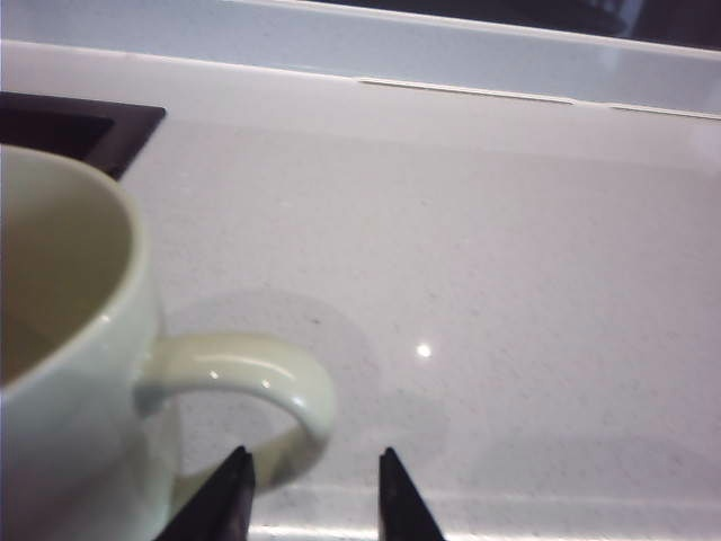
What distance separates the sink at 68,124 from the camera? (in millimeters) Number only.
328
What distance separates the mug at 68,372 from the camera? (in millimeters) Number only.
79
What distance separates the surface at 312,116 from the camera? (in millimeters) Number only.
384
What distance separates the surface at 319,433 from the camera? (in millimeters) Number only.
103
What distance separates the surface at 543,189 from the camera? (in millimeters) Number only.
334
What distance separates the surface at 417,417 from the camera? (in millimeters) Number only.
185
